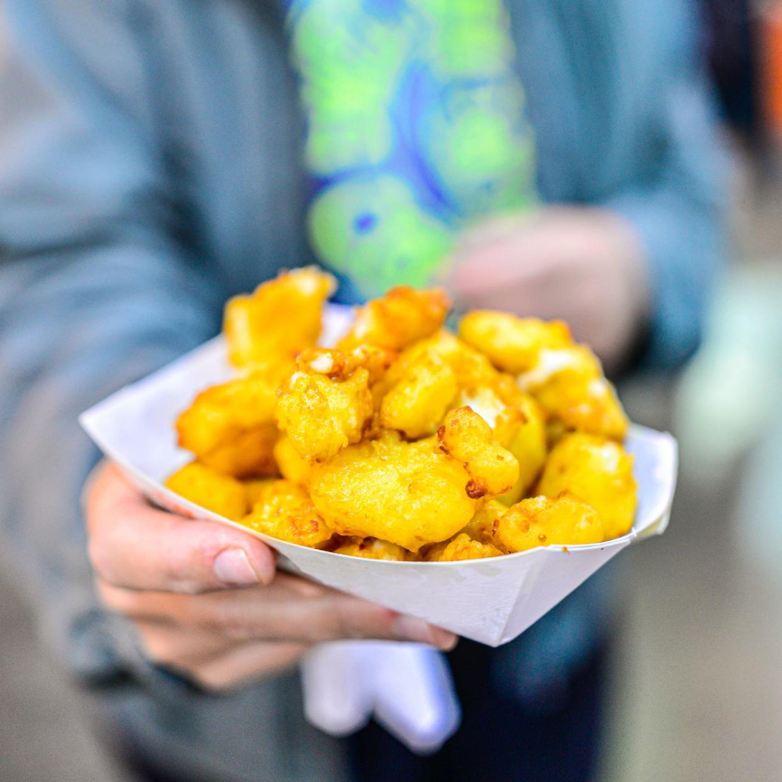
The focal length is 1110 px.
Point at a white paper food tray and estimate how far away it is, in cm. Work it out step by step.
Pixel: (380, 582)
Edge pixels: (80, 417), (591, 572)
Size in the image = √((591 − 80)² + (572 − 417)²) = 534 px
True size ≈ 14.5 cm
Depth = focal length × true size ÷ size in the image = 1110 × 14.5 ÷ 534 = 30.1 cm
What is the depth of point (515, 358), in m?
0.324
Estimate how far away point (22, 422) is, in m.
0.405
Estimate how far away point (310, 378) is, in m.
0.279
